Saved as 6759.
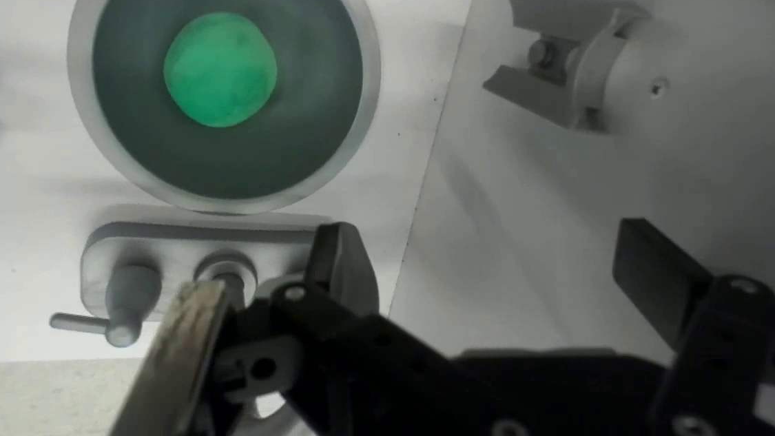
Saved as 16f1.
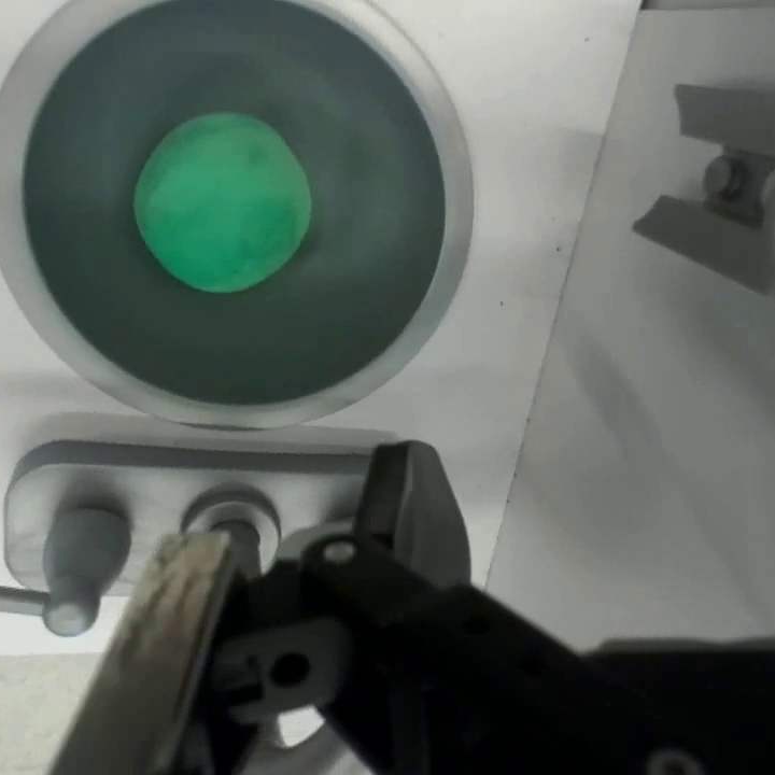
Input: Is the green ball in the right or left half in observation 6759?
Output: Left
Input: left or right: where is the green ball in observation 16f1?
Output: Left
